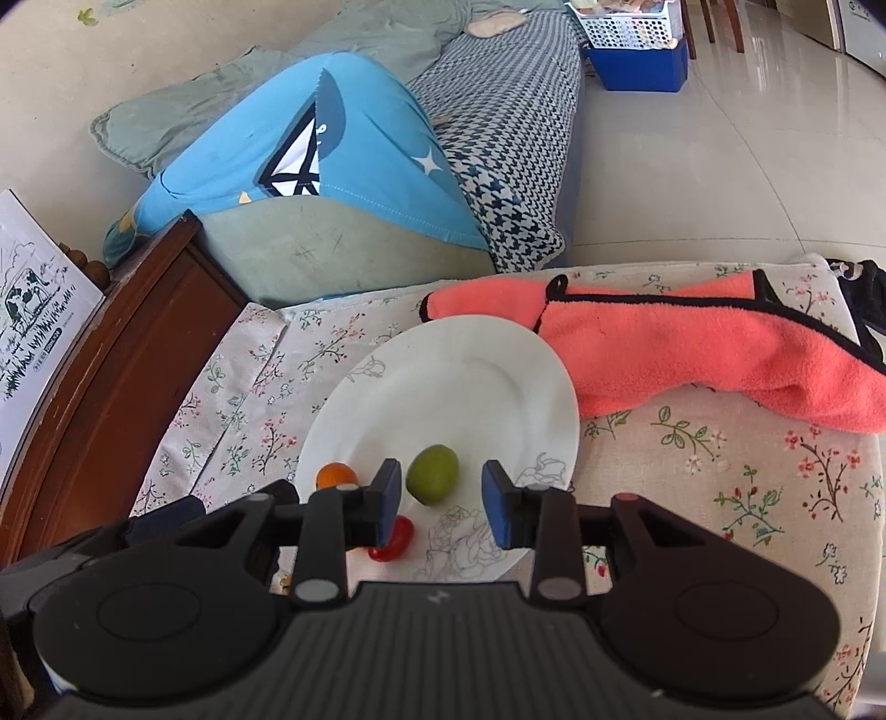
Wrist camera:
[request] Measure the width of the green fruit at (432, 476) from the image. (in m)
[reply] That'd be about 0.035m.
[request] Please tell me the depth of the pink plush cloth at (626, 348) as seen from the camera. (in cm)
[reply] Close to 21.3cm.
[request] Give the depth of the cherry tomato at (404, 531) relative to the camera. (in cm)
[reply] Approximately 22.2cm.
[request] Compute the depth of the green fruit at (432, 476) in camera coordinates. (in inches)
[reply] It's about 9.0in away.
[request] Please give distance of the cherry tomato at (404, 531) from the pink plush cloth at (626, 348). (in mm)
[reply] Somewhere around 162mm.
